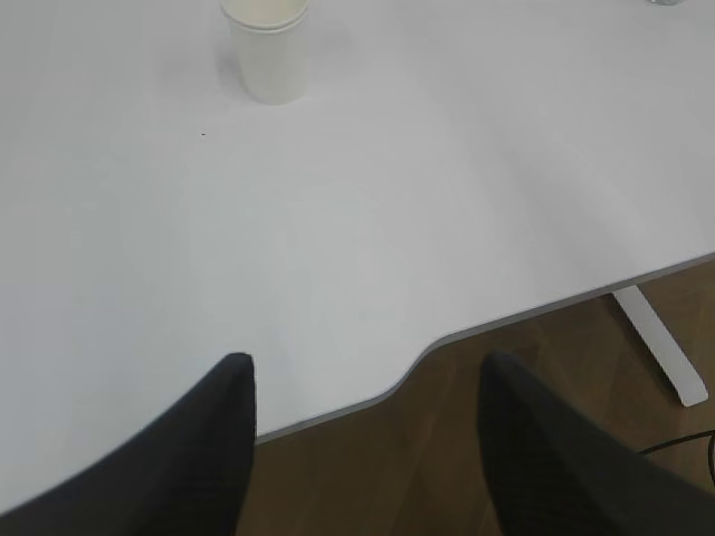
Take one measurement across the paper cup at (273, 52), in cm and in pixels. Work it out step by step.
Actual size ≈ 5.7 cm
Opposite edges: (235, 52), (306, 52)
Apparent size = 306 - 235 = 71 px
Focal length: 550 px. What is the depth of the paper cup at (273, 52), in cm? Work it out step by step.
Depth = focal length × actual size / apparent size = 550 × 5.7 / 71 = 44.2 cm
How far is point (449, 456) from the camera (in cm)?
97.9
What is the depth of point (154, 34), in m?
0.522
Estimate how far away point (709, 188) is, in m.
0.443
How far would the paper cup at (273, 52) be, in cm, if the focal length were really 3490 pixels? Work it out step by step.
Depth = focal length × actual size / apparent size = 3490 × 5.7 / 71 = 280.2 cm
